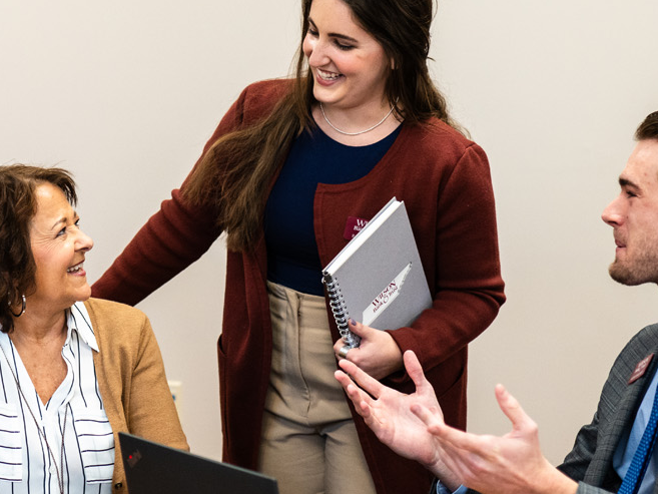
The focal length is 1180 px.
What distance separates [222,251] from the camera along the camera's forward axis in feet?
11.0

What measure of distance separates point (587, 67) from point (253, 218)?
4.36 ft

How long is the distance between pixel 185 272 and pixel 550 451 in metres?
1.11

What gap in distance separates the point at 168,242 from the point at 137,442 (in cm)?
91

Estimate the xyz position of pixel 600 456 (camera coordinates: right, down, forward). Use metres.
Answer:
(0.40, 0.31, 1.84)

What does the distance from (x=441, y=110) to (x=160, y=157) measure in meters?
1.36

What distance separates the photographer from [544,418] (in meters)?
3.30

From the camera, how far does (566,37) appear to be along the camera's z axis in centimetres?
310

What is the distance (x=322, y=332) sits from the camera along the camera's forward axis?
2112 mm

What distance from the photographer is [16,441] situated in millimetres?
1961

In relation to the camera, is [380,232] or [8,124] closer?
[380,232]

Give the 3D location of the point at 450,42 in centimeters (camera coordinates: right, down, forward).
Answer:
(32, -54, 317)

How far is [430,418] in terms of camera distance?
1.58 m

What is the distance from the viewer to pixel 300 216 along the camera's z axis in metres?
2.11

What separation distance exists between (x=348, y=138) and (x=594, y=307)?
50.9 inches

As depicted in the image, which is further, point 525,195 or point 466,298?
point 525,195

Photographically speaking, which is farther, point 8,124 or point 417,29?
point 8,124

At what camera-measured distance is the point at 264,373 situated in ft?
7.06

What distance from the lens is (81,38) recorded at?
132 inches

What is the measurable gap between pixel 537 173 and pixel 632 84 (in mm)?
320

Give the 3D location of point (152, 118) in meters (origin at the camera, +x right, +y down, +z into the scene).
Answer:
(-0.50, -0.37, 3.34)
